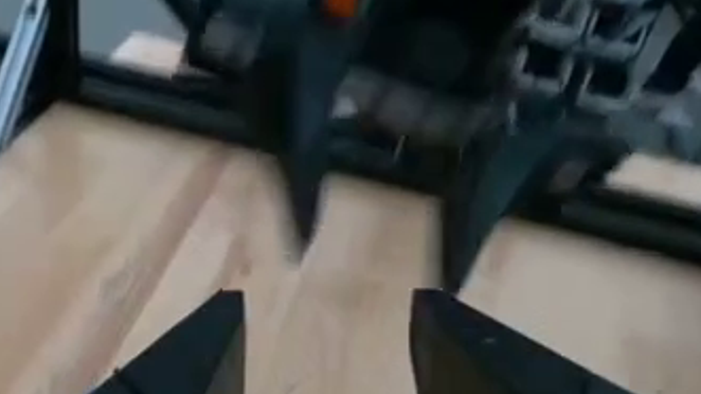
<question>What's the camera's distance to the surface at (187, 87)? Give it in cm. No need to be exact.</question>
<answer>66 centimetres</answer>
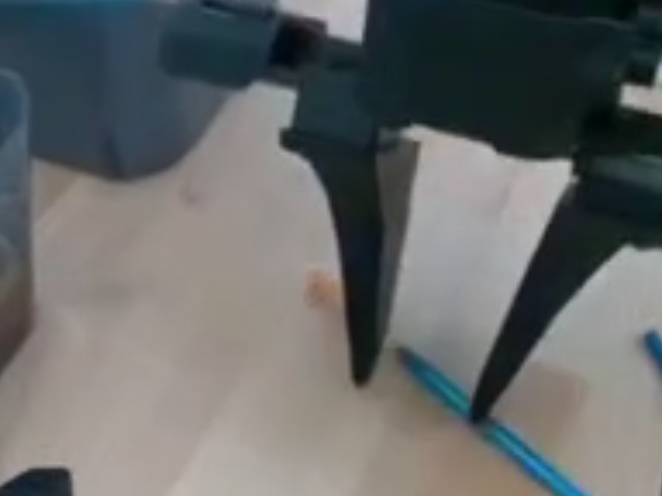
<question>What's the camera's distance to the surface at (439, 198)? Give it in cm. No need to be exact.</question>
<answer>40 centimetres</answer>
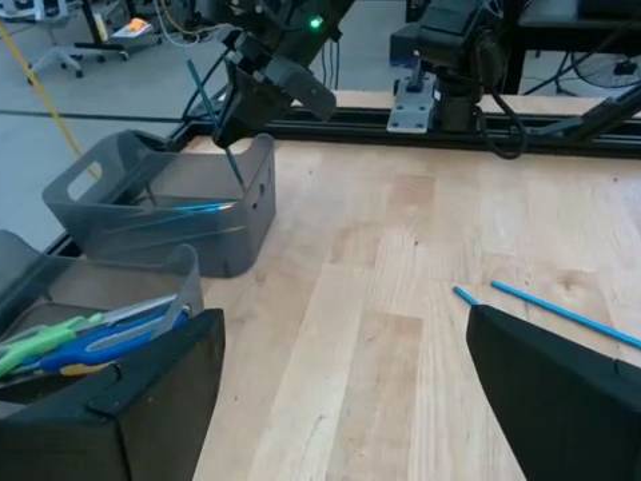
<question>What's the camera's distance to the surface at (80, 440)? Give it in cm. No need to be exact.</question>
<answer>5 centimetres</answer>
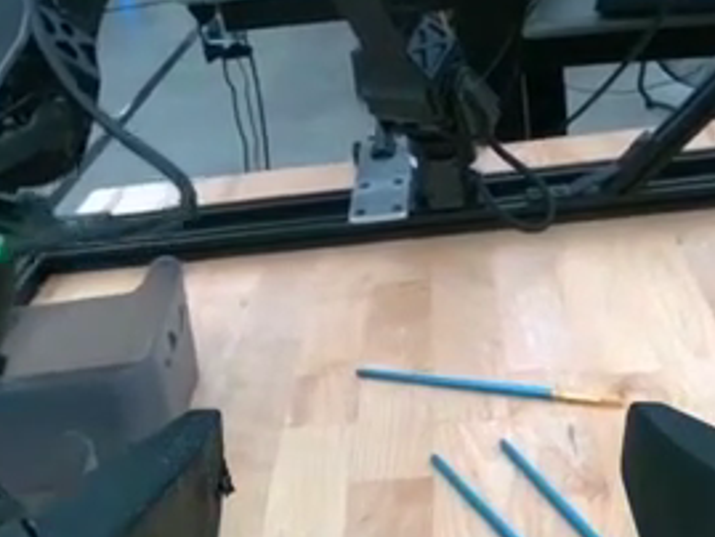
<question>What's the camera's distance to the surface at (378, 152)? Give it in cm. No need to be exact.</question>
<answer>83 centimetres</answer>
